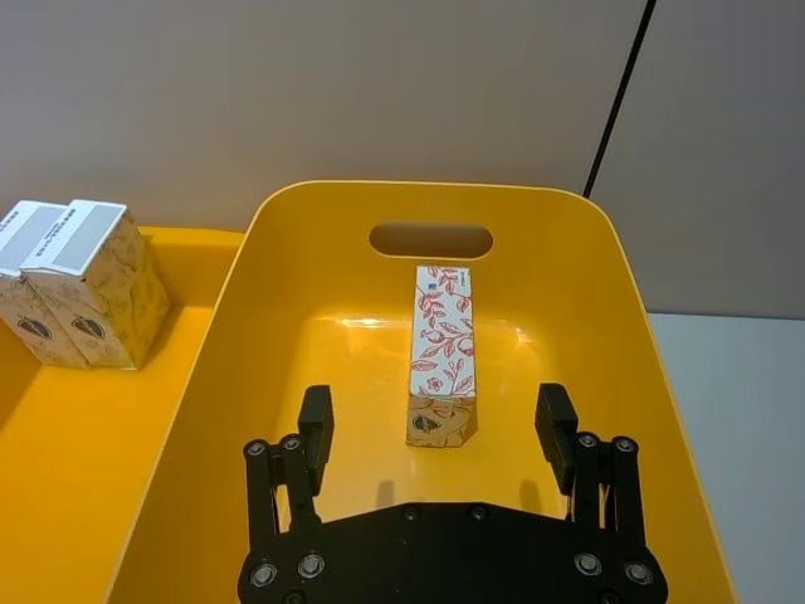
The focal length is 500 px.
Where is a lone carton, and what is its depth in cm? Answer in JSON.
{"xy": [443, 332], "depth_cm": 29.1}
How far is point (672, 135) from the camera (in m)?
0.273
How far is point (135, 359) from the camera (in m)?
0.335
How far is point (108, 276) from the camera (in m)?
0.292
